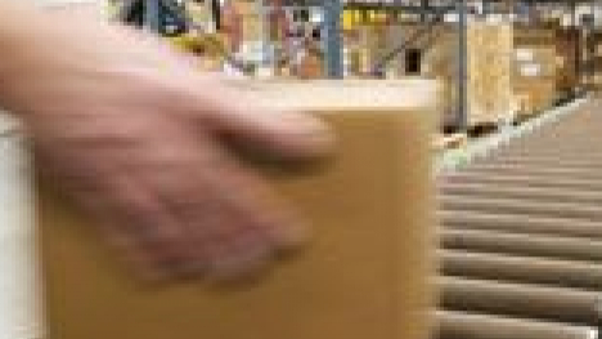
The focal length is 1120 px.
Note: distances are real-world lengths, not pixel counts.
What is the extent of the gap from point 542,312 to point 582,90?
11699 mm

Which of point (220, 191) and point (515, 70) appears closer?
point (220, 191)

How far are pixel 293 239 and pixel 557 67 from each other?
10.7 metres

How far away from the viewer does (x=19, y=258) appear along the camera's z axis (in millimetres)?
1127

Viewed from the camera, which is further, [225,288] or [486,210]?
[486,210]

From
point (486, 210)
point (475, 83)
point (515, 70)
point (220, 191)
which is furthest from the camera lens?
point (515, 70)

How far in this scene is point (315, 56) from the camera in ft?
29.0

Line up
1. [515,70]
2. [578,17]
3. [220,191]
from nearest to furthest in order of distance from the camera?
[220,191] < [515,70] < [578,17]

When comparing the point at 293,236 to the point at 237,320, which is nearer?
the point at 293,236

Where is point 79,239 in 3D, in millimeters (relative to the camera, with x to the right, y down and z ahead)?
(-199, 62, 1007)

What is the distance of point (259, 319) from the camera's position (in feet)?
3.33

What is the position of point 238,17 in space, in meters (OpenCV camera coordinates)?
(-0.56, -1.37, 10.15)

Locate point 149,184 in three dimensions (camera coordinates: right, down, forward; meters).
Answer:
(-0.08, 0.01, 0.59)

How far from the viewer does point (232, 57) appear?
661 cm

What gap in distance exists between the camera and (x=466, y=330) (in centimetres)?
148

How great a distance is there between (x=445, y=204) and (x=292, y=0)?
8454 millimetres

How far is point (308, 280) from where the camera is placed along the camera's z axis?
3.28 feet

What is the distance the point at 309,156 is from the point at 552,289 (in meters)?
1.13

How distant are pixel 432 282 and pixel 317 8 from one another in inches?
443

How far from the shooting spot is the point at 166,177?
0.60m

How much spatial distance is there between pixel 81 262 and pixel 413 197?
0.31 metres

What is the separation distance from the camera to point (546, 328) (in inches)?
58.7

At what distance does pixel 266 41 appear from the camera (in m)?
8.81
